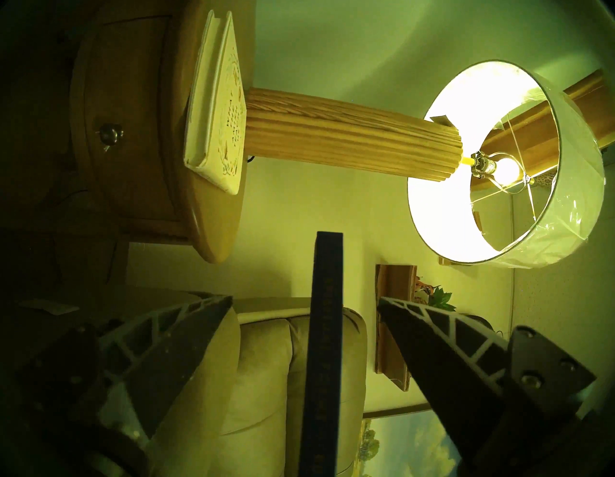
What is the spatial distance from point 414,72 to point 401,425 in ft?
5.648

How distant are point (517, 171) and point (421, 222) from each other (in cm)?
27.5

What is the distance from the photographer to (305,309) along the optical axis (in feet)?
2.533

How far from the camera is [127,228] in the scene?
0.874ft

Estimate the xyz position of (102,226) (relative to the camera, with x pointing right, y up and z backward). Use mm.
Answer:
(-265, 15, -267)

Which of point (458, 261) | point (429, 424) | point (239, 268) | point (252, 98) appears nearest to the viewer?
point (252, 98)

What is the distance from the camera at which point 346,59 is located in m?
0.630

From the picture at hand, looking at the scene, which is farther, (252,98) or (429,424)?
(429,424)

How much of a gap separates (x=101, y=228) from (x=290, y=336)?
21.78 inches

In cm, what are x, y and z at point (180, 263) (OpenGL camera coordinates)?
(-60.5, -11.8, -107.4)

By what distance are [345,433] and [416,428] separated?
931 mm

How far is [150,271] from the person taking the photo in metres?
1.031

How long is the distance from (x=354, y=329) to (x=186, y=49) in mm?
803

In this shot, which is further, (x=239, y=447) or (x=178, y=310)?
(x=239, y=447)

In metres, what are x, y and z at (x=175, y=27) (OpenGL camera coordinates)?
(-0.101, 0.162, -0.142)

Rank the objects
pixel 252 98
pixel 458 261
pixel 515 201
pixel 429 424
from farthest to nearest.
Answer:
pixel 515 201 > pixel 429 424 > pixel 458 261 > pixel 252 98

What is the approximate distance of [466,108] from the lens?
578 millimetres

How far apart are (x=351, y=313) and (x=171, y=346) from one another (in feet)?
2.730

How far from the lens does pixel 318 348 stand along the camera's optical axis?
0.291ft

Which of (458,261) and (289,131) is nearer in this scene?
(289,131)

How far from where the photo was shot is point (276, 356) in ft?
2.046

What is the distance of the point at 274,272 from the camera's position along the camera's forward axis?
1.178 meters

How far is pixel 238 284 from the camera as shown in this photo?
1127mm
